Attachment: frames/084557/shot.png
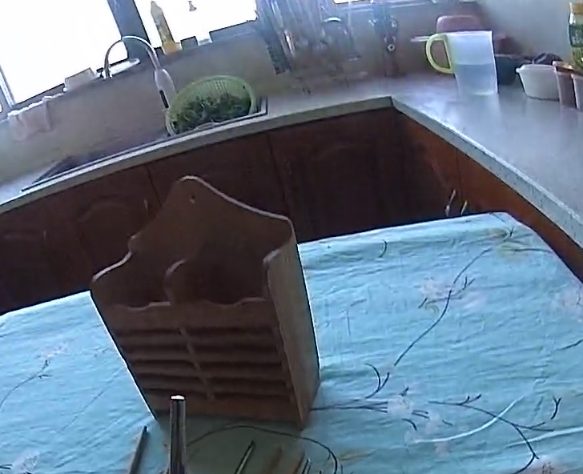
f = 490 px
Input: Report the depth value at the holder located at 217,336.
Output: Maybe 0.33 meters.
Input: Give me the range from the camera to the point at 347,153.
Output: Close to 1.34 meters.
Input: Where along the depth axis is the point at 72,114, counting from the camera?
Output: Depth: 1.87 meters.
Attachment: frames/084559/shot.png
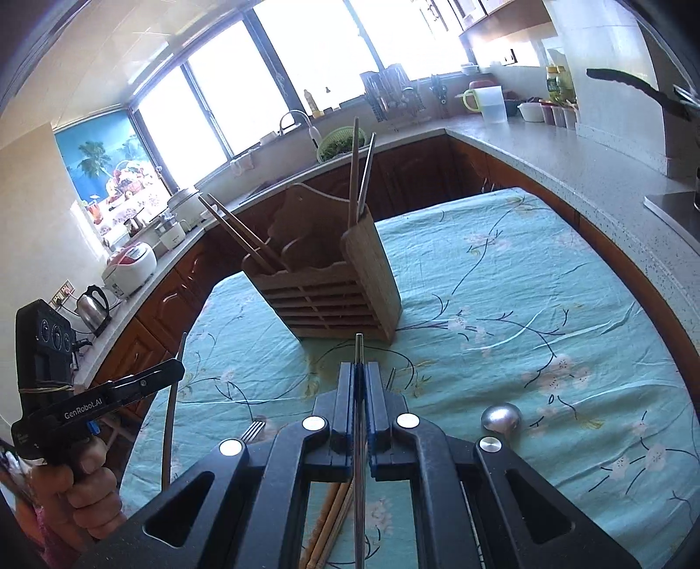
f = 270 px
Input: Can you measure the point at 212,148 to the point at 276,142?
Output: Estimated: 0.65 meters.
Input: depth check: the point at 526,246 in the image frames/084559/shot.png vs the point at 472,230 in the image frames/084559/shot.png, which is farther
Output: The more distant is the point at 472,230 in the image frames/084559/shot.png.
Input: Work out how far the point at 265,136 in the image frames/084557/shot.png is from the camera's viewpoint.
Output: The depth is 1.33 meters.
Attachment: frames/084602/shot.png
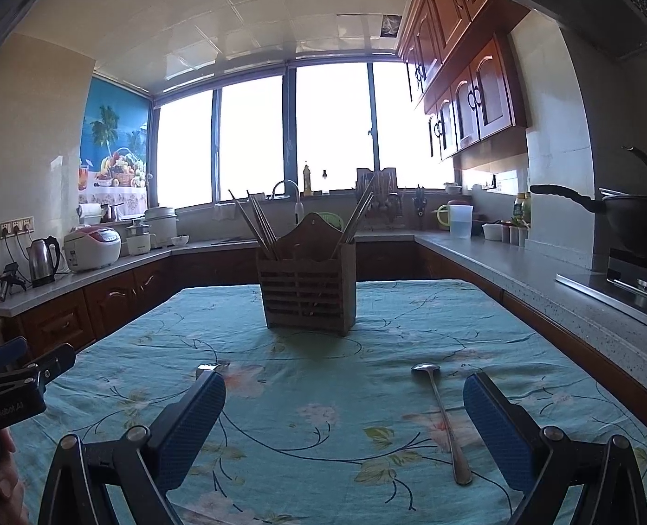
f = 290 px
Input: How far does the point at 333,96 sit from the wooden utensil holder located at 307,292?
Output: It's about 2.21 meters.
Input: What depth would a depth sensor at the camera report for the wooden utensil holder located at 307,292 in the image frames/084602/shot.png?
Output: About 0.42 meters from the camera.
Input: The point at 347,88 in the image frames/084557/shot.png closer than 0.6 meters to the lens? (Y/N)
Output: N.
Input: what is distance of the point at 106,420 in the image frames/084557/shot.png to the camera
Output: That's 0.39 meters.
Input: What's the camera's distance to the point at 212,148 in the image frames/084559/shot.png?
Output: The camera is 1.74 meters from the point at 212,148 in the image frames/084559/shot.png.
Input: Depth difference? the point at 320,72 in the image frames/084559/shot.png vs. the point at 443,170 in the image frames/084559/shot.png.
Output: Looks like 0.31 meters.
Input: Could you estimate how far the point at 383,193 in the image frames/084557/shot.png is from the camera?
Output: It's 1.38 meters away.
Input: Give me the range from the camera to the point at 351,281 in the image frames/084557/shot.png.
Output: The point at 351,281 in the image frames/084557/shot.png sits about 0.52 meters away.
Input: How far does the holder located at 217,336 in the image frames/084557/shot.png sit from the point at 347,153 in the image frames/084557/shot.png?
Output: The distance is about 1.08 meters.
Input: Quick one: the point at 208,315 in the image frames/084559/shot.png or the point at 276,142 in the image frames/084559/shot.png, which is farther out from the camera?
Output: The more distant is the point at 276,142 in the image frames/084559/shot.png.
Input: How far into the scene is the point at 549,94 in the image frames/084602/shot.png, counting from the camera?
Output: Depth: 0.58 meters.
